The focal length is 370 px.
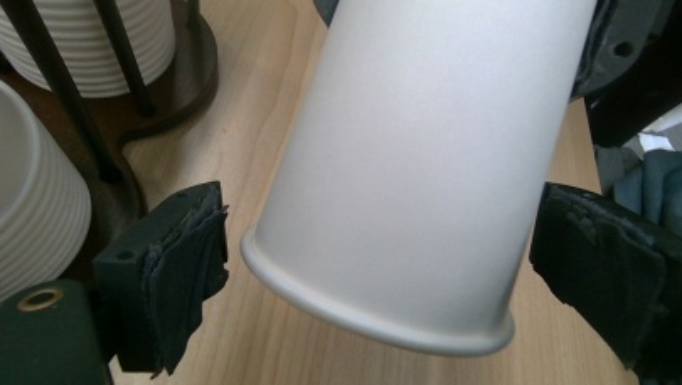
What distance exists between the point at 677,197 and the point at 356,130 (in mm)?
302

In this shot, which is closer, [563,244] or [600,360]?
[563,244]

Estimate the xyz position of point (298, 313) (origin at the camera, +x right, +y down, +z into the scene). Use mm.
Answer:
(-20, 57, 171)

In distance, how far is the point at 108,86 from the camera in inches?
6.80

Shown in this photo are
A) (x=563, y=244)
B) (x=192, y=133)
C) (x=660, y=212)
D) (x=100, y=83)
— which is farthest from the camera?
(x=660, y=212)

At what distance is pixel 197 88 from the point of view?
196 millimetres

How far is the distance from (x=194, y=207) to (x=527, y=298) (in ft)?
0.65

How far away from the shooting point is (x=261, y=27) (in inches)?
9.43

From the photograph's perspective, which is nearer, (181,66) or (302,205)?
(302,205)

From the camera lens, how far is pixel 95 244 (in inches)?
5.90

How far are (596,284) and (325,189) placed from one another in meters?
0.06

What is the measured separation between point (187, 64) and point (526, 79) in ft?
0.61

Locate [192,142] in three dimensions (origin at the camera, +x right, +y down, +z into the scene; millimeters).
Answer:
(-78, -27, 192)

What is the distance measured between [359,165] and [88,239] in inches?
5.59

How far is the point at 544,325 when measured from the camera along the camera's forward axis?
203 mm

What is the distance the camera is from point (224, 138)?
0.651 feet

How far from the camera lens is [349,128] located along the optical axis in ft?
0.20

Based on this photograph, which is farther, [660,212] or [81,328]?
[660,212]

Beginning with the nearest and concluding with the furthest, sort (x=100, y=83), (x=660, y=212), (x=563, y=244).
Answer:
1. (x=563, y=244)
2. (x=100, y=83)
3. (x=660, y=212)

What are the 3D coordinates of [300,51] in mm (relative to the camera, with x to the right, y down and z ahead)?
(-26, -93, 240)

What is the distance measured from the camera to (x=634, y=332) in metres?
0.06

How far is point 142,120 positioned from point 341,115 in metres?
0.15

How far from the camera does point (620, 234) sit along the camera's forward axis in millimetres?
65
